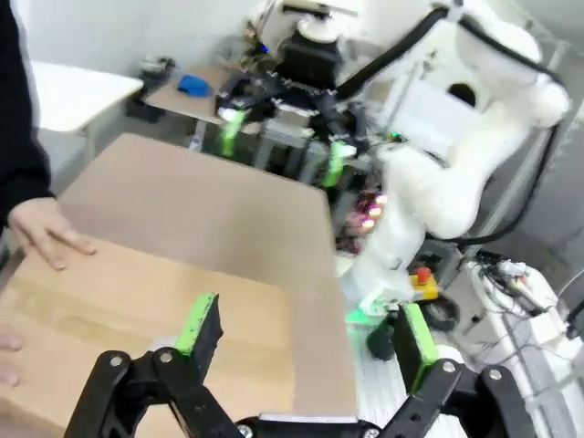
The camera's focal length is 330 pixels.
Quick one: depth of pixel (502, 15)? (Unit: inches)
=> I'd estimate 94.0 in.
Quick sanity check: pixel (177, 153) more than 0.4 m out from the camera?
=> yep
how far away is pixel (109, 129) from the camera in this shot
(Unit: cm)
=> Roughly 228.5 cm.
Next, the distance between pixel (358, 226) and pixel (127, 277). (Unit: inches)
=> roughly 78.2 in
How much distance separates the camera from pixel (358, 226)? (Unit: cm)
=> Estimated at 223.7 cm.
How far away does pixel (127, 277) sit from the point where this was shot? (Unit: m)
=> I'd estimate 0.362 m.
